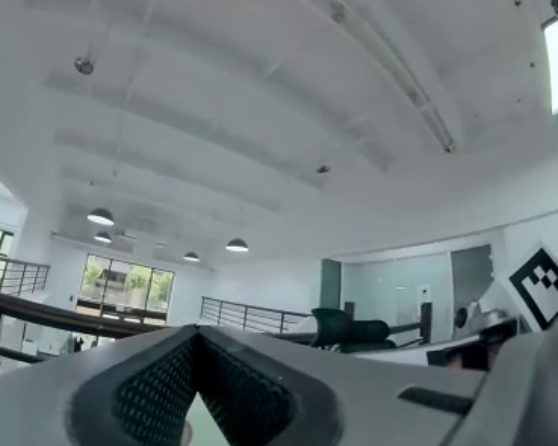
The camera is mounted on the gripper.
From the camera, how far is the spot at pixel x=106, y=291? [meters] Answer in JSON. -> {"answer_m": 5.42}
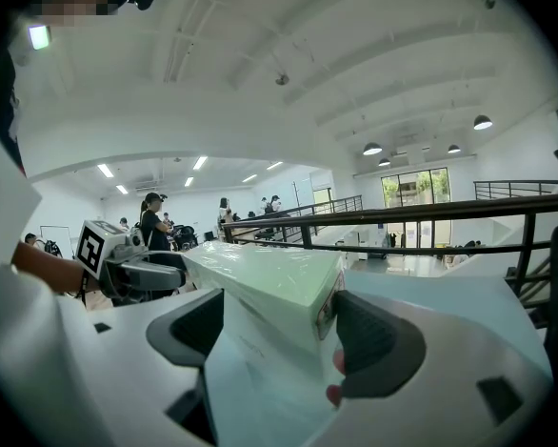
From the camera, how far is the spot at pixel x=226, y=122? [meters] Answer in JSON. -> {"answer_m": 2.15}
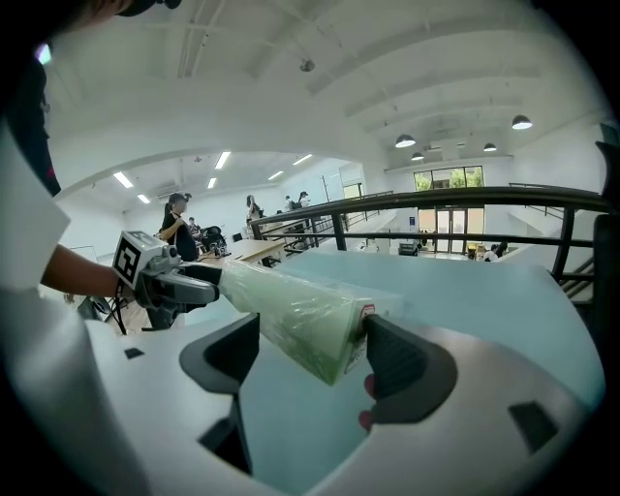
From the camera, how far is the spot at pixel x=337, y=262? [meters] Answer in JSON. -> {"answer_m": 0.73}
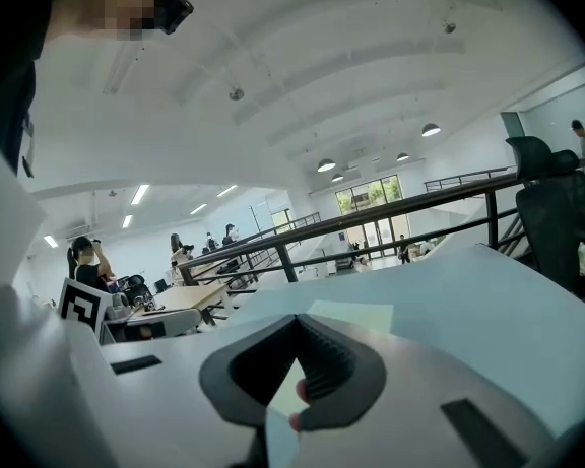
From the camera, how far is the spot at pixel x=261, y=181? [meters] Answer in JSON. -> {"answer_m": 4.00}
